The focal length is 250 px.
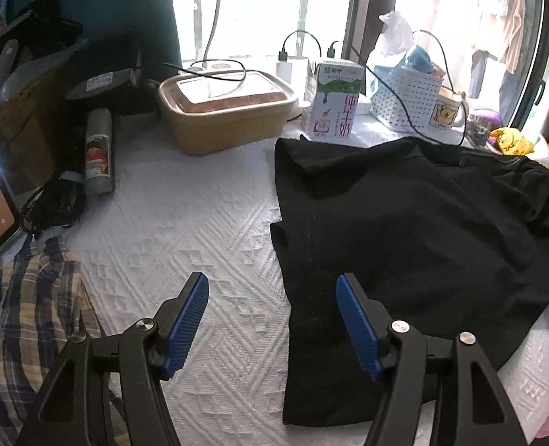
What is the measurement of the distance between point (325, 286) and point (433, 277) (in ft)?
0.308

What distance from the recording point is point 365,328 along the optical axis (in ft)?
0.251

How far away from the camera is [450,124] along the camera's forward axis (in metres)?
0.354

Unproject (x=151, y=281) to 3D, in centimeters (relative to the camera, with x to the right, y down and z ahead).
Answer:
(-9.1, 4.4, 16.3)

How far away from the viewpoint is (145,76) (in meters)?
0.228

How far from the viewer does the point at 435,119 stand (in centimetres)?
35.3

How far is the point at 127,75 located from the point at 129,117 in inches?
6.18

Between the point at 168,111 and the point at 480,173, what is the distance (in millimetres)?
419

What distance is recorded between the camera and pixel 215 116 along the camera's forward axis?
0.727 ft

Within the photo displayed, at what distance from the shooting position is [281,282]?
17.5 cm

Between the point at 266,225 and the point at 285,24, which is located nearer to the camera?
the point at 266,225

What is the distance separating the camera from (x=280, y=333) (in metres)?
0.150

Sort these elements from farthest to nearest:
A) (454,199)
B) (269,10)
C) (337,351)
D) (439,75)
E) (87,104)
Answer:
(269,10) > (439,75) > (454,199) > (87,104) > (337,351)

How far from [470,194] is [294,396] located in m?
0.301

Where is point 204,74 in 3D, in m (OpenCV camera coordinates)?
(-0.092, -0.195, 0.270)

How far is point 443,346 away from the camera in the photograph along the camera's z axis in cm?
6.4

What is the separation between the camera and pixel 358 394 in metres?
0.118

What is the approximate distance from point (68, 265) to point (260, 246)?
0.506 feet

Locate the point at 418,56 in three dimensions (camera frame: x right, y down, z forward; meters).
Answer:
(0.213, -0.242, 0.249)

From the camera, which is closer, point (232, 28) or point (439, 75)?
point (439, 75)

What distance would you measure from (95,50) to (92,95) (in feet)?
0.361

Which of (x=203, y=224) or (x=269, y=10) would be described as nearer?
(x=203, y=224)

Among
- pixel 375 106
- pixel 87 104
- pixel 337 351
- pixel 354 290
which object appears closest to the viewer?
pixel 354 290
